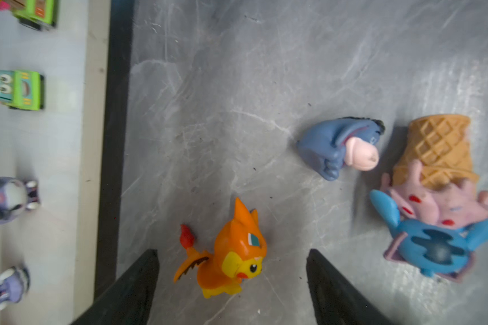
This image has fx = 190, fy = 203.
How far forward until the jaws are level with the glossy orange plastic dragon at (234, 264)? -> 1.9 cm.
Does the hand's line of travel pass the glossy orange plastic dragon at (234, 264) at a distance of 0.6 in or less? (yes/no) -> No.
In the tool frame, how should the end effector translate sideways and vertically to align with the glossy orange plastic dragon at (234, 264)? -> Right 0.1 cm, then down 3.1 cm.
